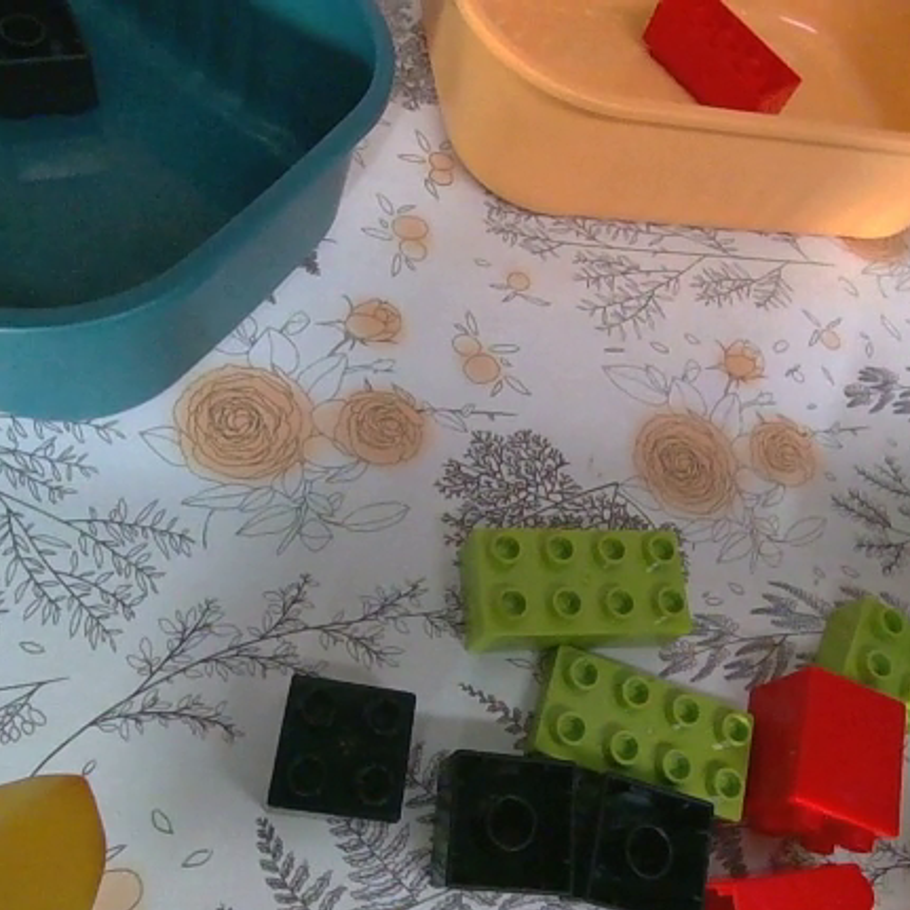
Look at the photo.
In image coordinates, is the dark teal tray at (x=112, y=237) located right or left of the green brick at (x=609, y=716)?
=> left
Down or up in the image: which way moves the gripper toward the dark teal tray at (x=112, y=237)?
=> up
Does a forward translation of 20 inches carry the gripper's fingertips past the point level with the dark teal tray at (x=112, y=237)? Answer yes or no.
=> yes
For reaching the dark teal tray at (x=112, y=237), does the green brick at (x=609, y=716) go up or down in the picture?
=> up
